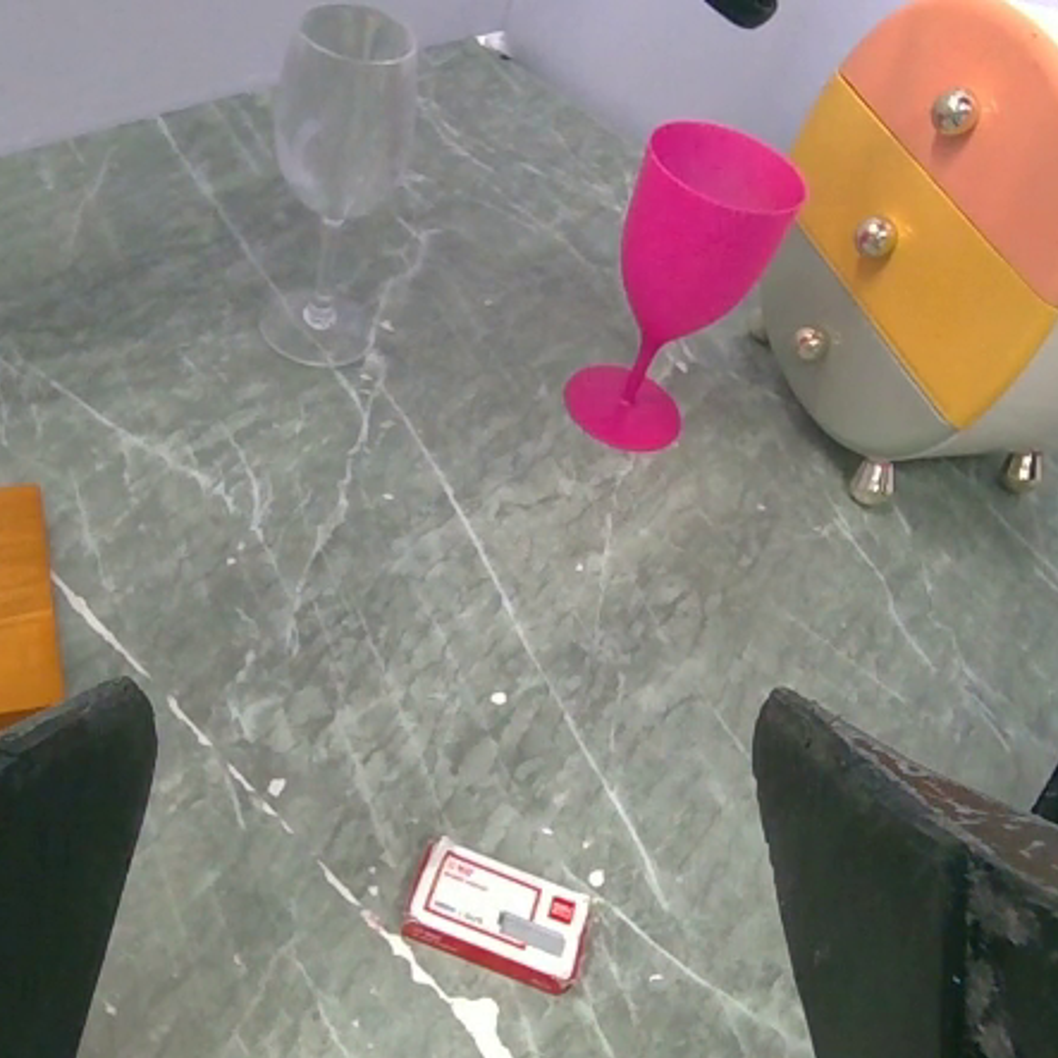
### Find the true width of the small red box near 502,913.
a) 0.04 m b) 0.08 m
a

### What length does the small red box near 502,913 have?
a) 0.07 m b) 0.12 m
a

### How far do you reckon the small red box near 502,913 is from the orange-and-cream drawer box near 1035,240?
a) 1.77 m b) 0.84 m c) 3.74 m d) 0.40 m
d

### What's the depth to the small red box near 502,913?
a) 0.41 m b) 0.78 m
a

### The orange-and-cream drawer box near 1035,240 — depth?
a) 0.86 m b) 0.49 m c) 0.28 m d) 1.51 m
b

